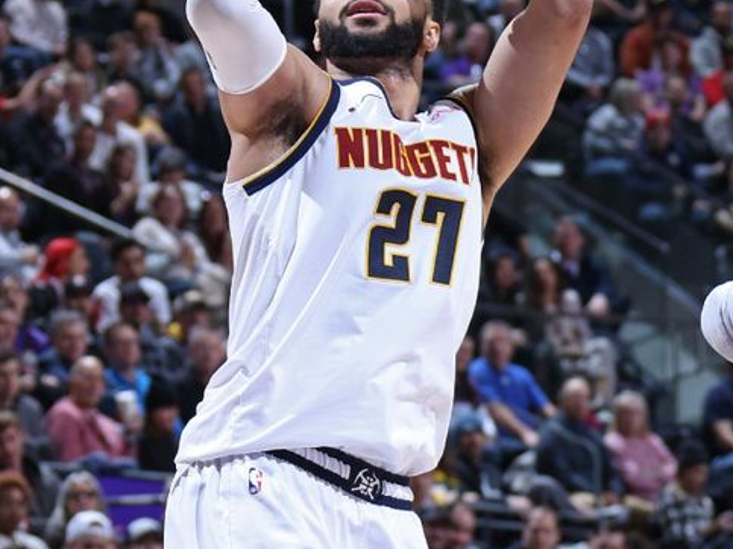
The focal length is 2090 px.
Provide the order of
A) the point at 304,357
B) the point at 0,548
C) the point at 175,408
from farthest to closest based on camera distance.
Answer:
1. the point at 175,408
2. the point at 0,548
3. the point at 304,357

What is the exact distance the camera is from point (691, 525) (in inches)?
519

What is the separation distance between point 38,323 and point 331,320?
27.8ft

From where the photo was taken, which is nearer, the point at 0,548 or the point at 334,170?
the point at 334,170

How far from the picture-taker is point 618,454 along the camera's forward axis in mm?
13845

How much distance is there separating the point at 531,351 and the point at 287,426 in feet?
33.6

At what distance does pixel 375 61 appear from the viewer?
16.0ft

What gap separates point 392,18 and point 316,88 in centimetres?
34

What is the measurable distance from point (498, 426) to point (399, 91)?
916cm

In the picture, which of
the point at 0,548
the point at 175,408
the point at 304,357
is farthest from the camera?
the point at 175,408

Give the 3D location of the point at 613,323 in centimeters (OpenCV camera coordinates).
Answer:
(178, 36, 1508)

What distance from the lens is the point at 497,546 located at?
12729 millimetres

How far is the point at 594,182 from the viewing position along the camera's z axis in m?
16.2

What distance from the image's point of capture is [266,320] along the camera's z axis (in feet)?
14.9

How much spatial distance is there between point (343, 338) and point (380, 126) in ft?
1.72

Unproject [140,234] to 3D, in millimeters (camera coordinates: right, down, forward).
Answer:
(-1514, -269, 13972)

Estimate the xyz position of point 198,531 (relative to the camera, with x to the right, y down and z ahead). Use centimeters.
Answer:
(-36, 55, 450)

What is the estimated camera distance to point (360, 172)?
15.1ft

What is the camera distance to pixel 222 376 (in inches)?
181

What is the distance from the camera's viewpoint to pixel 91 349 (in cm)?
1262

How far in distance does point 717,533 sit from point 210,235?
3949 mm

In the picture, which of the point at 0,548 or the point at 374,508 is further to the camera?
the point at 0,548

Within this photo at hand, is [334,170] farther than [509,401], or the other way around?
[509,401]
